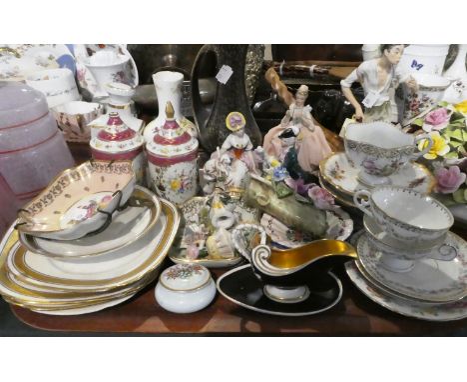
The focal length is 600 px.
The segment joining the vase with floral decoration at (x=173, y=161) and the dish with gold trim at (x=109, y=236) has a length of 163 mm.
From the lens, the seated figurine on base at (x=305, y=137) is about 1042 mm away.
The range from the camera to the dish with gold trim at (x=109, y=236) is 899 mm.
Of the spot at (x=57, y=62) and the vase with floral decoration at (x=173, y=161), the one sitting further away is the spot at (x=57, y=62).
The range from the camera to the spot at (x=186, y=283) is 859 mm.
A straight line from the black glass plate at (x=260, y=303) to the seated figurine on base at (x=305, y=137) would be 325 mm long.
